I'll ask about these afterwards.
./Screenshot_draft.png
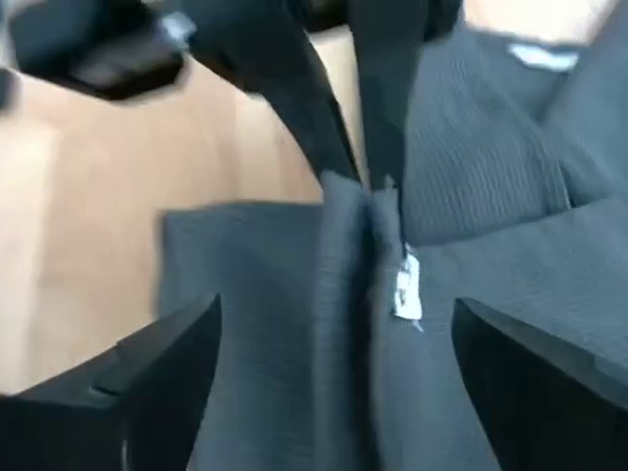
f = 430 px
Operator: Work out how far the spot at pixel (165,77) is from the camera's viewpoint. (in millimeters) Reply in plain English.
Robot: Measured from the camera, the spot at pixel (165,77) is 153 mm away.
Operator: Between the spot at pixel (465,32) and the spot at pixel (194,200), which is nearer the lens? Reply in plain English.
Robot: Looking at the spot at pixel (194,200) and the spot at pixel (465,32), what sits nearer the lens is the spot at pixel (194,200).
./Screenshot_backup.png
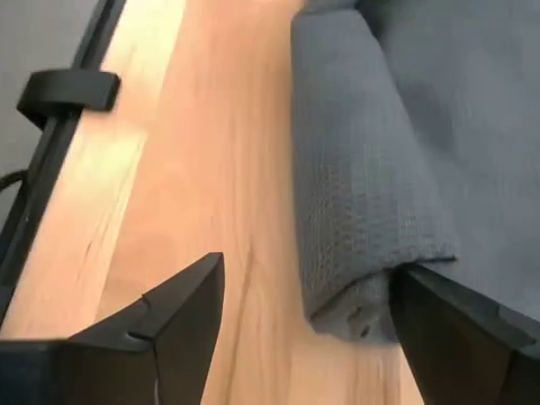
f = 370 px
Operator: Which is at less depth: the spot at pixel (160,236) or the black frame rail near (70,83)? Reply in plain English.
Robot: From the camera's viewpoint, the closer of the spot at pixel (160,236) and the black frame rail near (70,83) is the spot at pixel (160,236).
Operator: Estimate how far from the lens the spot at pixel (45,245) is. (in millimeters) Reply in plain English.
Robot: From the viewpoint of this photo, the spot at pixel (45,245) is 187 mm away.
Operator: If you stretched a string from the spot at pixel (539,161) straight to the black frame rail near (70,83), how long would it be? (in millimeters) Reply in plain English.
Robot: Measured point to point, the spot at pixel (539,161) and the black frame rail near (70,83) are 264 mm apart.
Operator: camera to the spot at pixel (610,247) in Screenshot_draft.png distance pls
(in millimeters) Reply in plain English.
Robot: The distance from the camera to the spot at pixel (610,247) in Screenshot_draft.png is 189 mm.
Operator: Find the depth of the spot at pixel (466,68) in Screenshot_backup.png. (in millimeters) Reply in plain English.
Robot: The depth of the spot at pixel (466,68) in Screenshot_backup.png is 205 mm.
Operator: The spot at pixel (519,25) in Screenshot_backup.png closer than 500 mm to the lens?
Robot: yes
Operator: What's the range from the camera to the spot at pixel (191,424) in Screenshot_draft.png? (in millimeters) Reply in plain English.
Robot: The distance from the camera to the spot at pixel (191,424) in Screenshot_draft.png is 85 mm.
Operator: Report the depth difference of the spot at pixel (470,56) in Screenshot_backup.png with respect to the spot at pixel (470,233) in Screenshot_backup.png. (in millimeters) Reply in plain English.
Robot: The spot at pixel (470,56) in Screenshot_backup.png is farther from the camera than the spot at pixel (470,233) in Screenshot_backup.png by 35 mm.
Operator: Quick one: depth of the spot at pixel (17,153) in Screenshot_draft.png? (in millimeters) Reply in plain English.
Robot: From where the picture was taken, the spot at pixel (17,153) in Screenshot_draft.png is about 207 mm away.
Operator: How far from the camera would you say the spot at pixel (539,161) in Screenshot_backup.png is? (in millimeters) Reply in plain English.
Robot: The distance between the camera and the spot at pixel (539,161) in Screenshot_backup.png comes out to 184 mm.
